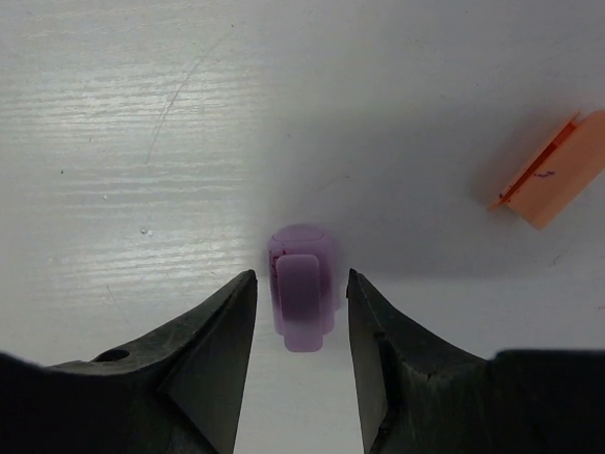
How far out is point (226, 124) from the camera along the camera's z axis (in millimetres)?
141

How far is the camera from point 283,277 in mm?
138

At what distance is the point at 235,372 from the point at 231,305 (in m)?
0.02

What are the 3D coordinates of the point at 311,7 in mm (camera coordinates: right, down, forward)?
(3, -68, 126)

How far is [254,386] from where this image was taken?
18.2cm

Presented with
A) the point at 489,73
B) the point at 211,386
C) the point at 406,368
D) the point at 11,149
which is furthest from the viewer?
the point at 11,149

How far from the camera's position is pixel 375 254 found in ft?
0.51

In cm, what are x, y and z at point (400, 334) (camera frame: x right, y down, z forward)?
(2.1, 2.3, 8.8)

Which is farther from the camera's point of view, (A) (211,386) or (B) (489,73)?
(B) (489,73)

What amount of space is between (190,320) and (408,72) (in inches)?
3.93

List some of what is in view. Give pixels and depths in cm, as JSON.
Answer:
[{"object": "purple cap", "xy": [304, 296], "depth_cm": 14.0}]

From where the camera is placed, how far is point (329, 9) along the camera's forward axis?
0.413 ft

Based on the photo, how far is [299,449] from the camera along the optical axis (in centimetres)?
19.4

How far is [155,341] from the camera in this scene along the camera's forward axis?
8.5cm

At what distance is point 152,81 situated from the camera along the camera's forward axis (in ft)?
0.45

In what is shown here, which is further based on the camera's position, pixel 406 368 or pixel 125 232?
pixel 125 232

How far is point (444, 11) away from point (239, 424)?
0.19 metres

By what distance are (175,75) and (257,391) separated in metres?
0.13
